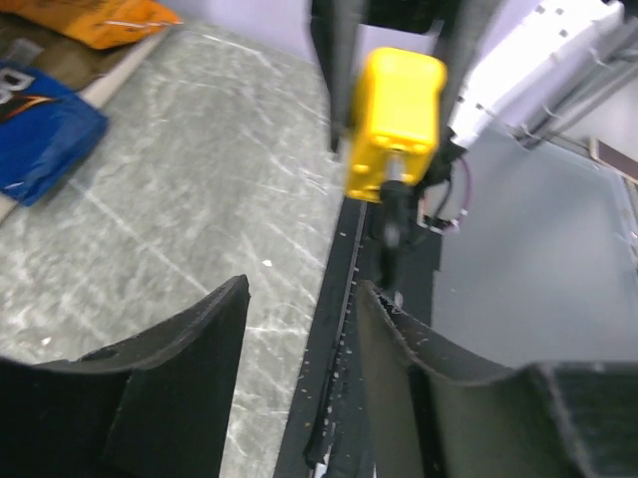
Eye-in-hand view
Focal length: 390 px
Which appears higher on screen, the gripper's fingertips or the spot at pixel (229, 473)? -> the gripper's fingertips
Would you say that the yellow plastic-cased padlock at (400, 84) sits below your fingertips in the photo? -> no
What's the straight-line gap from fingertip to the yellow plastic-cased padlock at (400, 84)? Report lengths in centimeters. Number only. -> 8.0
